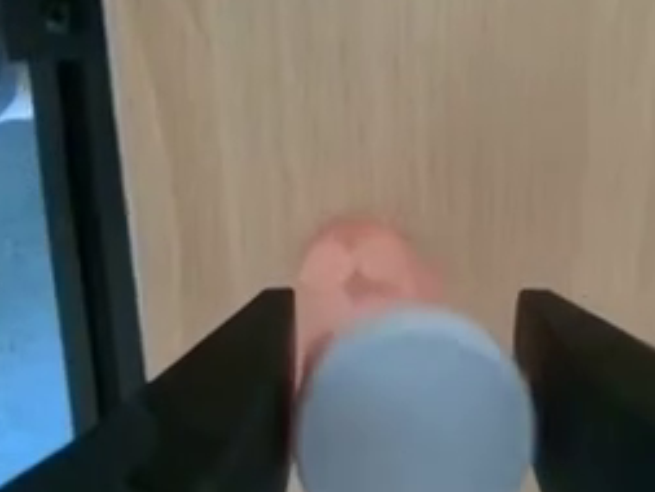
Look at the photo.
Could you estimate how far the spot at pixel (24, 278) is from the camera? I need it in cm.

98.6cm

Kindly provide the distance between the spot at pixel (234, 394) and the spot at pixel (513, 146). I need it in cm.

8.7cm

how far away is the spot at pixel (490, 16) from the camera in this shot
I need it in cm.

13.8cm

